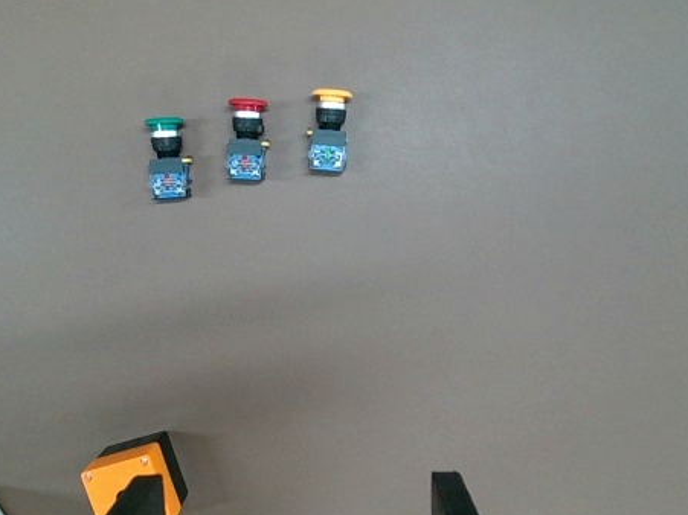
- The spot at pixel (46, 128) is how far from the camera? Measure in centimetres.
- Around 59.2 centimetres
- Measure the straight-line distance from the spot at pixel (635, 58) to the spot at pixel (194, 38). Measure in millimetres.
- Around 435 millimetres
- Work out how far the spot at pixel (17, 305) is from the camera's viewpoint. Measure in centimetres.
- Around 61.0 centimetres
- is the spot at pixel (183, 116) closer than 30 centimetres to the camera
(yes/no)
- No
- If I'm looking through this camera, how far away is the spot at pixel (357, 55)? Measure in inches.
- Around 23.2 inches
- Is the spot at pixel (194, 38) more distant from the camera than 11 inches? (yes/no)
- Yes
